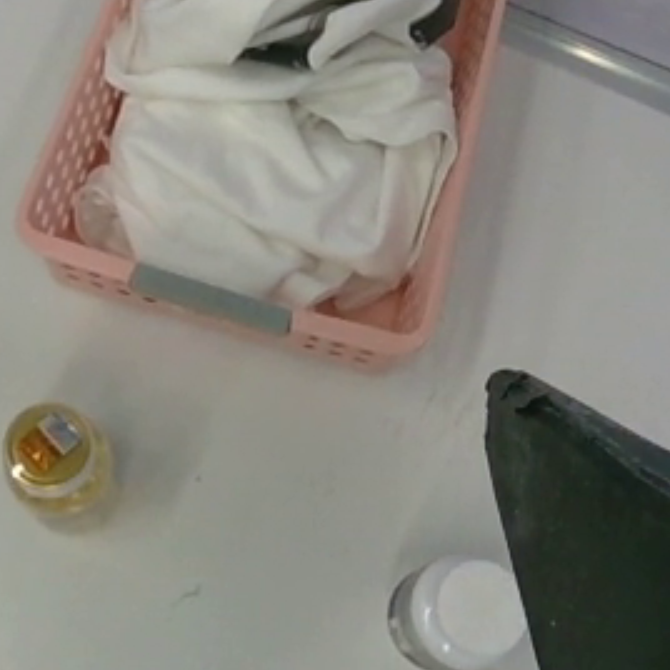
The width across the gold jar lid at <51, 438> works out to 0.04 m.
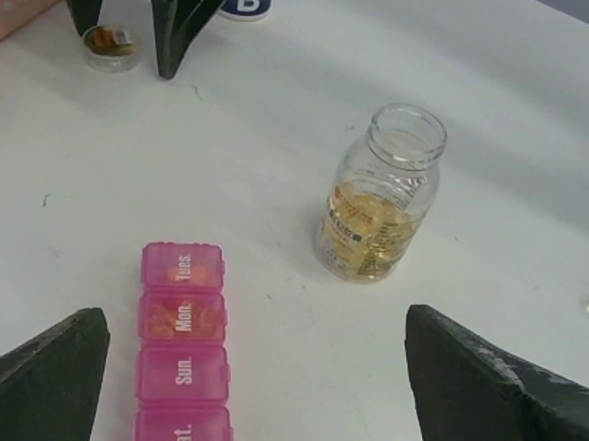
The width across the jar at <385, 189> works out to 0.05 m.
